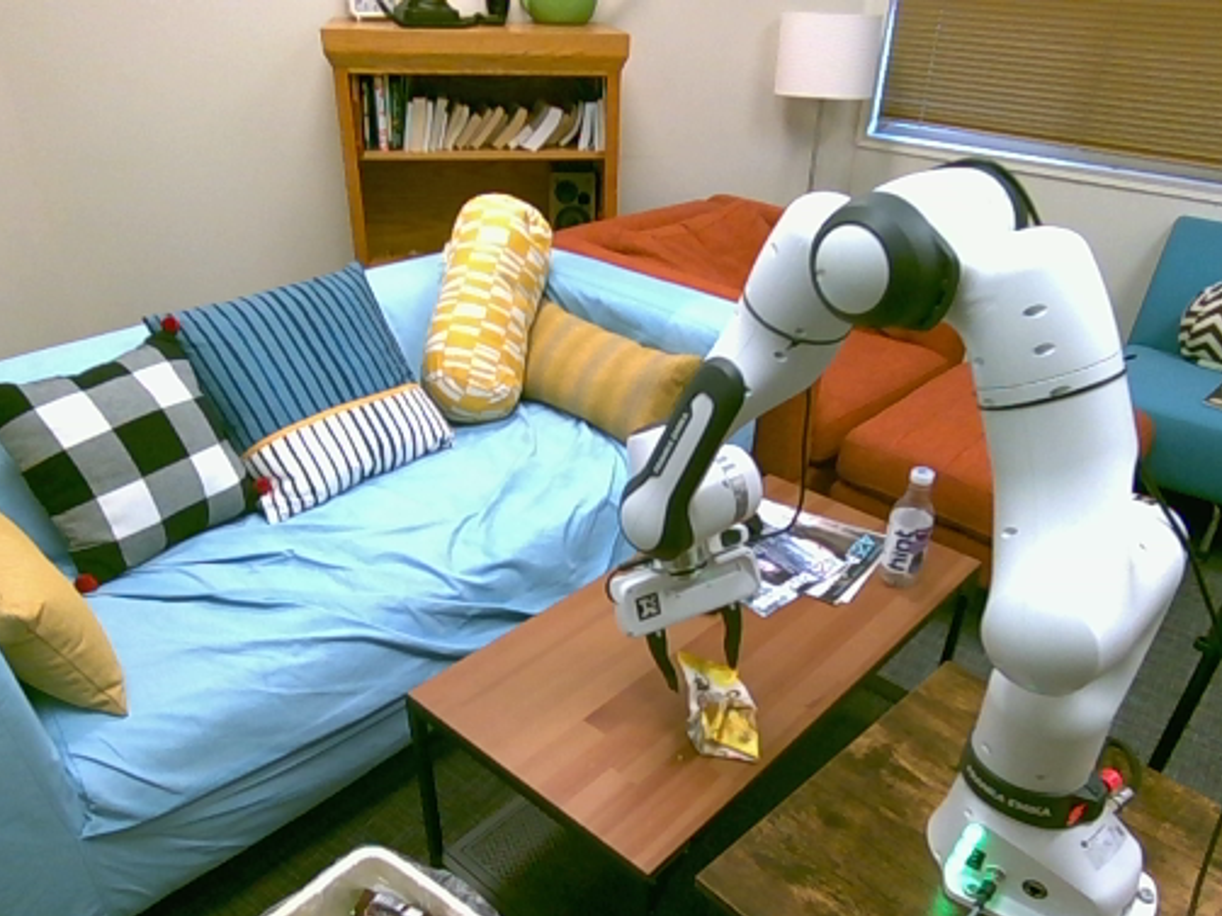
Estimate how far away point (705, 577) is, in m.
1.24
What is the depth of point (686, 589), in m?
1.23
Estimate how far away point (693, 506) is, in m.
1.03
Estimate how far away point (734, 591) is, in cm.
125.4
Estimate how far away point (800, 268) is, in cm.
86.0
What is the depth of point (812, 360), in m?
0.92
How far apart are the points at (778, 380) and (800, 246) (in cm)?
12.9
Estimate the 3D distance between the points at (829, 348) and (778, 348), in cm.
5.0
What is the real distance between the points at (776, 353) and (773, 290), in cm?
6.0
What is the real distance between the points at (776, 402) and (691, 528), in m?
0.17
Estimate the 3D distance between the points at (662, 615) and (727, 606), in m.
0.10
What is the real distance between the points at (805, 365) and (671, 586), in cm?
38.0
